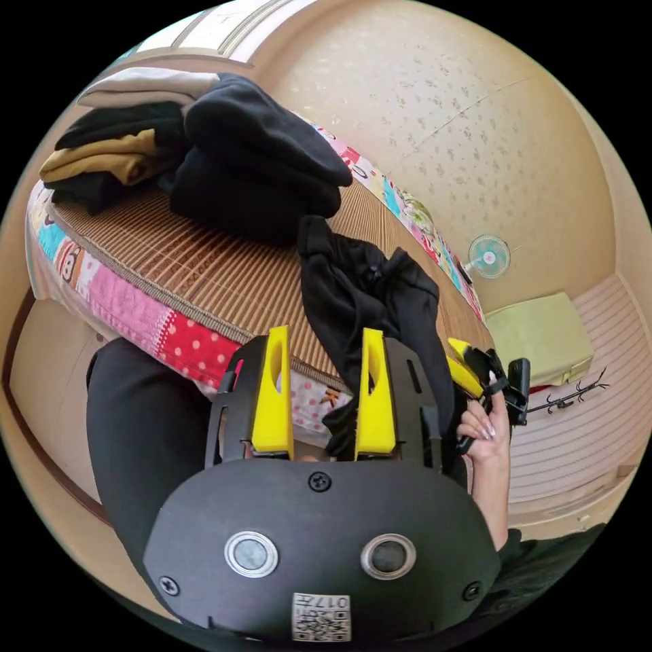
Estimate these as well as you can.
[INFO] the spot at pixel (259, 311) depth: 203 mm
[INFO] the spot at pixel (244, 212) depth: 190 mm
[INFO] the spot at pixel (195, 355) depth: 163 mm
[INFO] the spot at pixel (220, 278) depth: 192 mm
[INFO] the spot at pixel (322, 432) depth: 232 mm
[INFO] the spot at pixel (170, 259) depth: 163 mm
